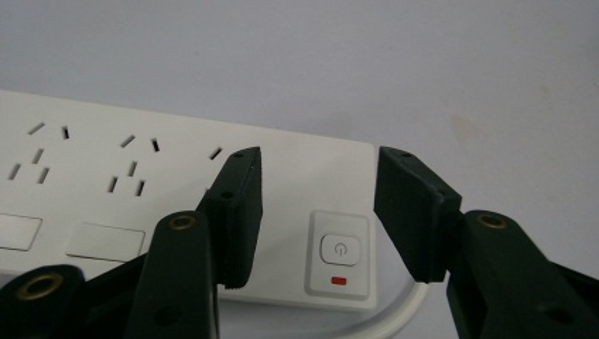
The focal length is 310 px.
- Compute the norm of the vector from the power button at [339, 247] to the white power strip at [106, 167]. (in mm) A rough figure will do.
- 117 millimeters
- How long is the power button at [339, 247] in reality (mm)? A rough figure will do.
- 18 millimeters
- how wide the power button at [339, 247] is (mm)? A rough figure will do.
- 13 millimeters
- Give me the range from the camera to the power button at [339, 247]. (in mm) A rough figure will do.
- 140 millimeters
